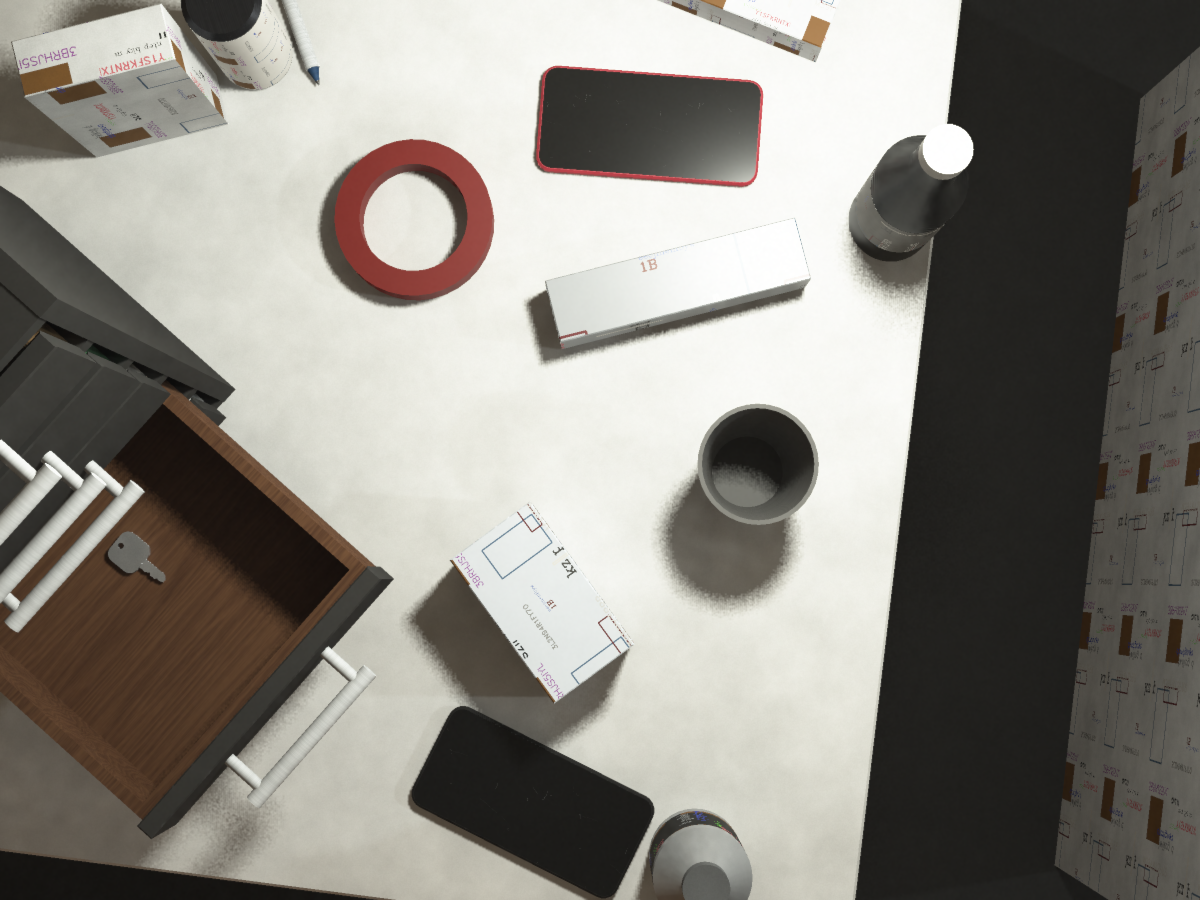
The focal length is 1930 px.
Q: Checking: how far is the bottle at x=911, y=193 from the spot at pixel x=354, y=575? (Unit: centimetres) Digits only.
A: 42
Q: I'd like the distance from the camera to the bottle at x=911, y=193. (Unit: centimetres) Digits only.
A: 121
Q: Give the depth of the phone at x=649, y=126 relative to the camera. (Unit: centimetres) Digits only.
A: 138
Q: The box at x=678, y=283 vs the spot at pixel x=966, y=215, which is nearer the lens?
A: box at x=678, y=283
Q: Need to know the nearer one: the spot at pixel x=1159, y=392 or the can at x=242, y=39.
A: can at x=242, y=39
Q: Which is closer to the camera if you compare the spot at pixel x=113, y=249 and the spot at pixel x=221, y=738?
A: spot at pixel x=221, y=738
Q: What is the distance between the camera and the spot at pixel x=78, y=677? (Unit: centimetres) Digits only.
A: 126
